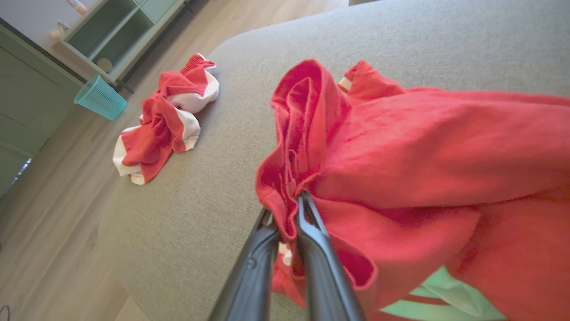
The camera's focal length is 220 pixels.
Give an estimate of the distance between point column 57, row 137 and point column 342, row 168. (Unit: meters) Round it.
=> Straight line: 3.1 m.
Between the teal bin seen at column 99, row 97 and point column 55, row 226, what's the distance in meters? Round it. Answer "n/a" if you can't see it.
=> Around 0.9 m, point to point.
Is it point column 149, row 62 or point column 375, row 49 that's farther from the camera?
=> Point column 149, row 62 is farther.
